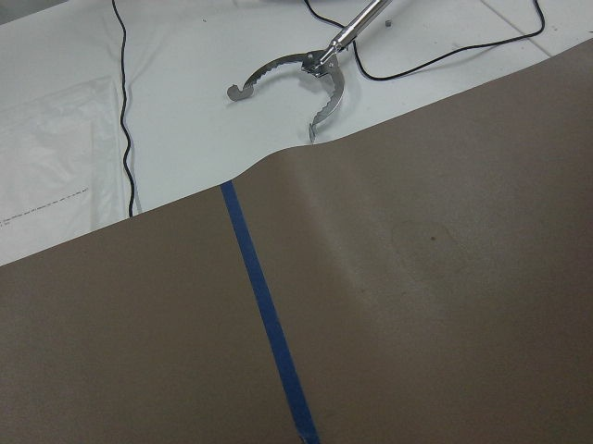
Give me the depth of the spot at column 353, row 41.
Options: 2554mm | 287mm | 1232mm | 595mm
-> 595mm
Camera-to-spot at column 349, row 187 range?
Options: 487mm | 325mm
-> 325mm
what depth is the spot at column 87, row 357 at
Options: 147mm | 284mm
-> 284mm
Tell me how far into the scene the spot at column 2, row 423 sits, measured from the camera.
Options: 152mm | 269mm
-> 269mm
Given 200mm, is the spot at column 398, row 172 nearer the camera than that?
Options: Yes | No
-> No
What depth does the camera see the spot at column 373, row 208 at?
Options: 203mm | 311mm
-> 311mm
